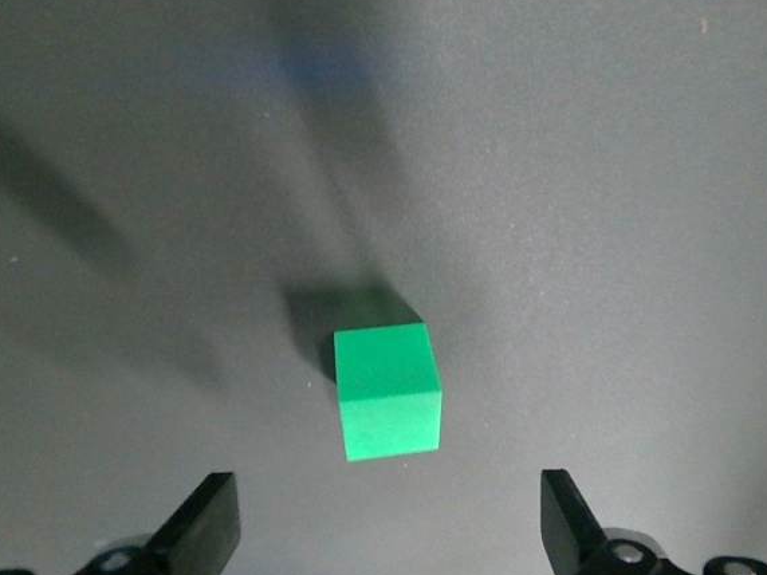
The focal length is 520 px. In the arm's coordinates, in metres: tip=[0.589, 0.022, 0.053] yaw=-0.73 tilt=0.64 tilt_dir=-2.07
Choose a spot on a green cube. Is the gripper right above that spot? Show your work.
Green cube: at (388, 382)
Going straight down, the gripper lands at: (380, 433)
Error right in the image ≈ 0.005 m
Error up in the image ≈ 0.019 m
Image right, in the arm's axes = (cos(yaw), sin(yaw)) = (cos(-0.73), sin(-0.73)) = (0.745, -0.667)
Image up, in the arm's axes = (-sin(yaw), cos(yaw)) = (0.667, 0.745)
Move = error right · image right + error up · image up = 0.005 · (0.745, -0.667) + 0.019 · (0.667, 0.745) = (0.016, 0.011) m
New position = tip + move = (0.589, 0.022) + (0.016, 0.011) = (0.605, 0.033) m
Length of the move = √(0.016² + 0.011²) = 0.019 m
Lined up (within 0.02 m)? 0.019 < 0.02, so yes
